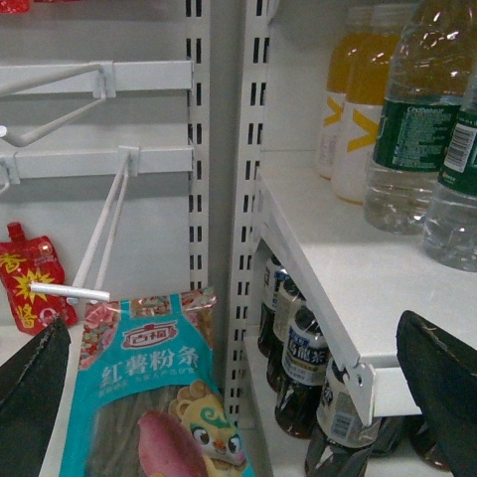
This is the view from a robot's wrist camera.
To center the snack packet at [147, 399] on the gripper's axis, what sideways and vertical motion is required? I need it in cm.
You'd move 6.2 cm to the left and 30.2 cm down.

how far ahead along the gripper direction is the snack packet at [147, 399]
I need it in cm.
Close to 22.1 cm.

